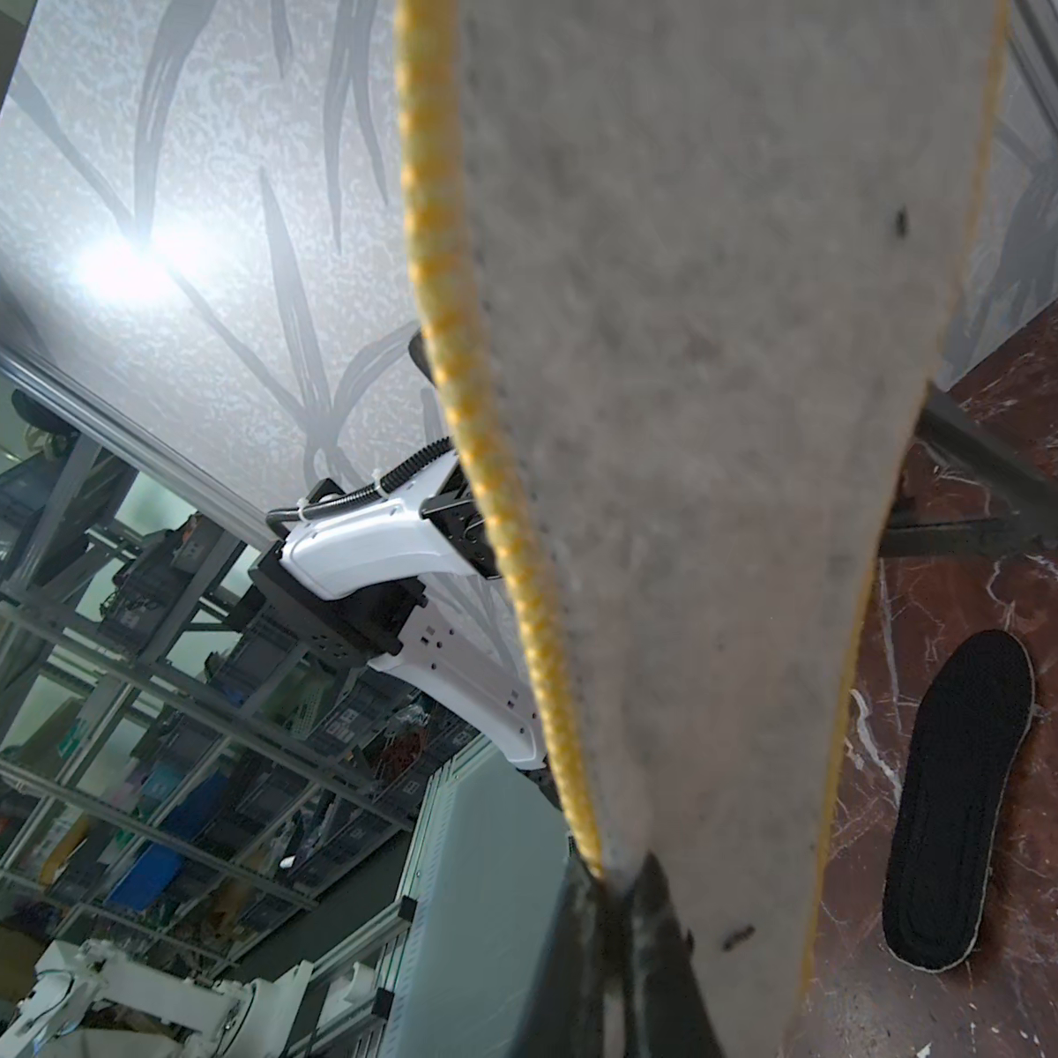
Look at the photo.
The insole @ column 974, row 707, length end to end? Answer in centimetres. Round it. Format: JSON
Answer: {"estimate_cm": 23}
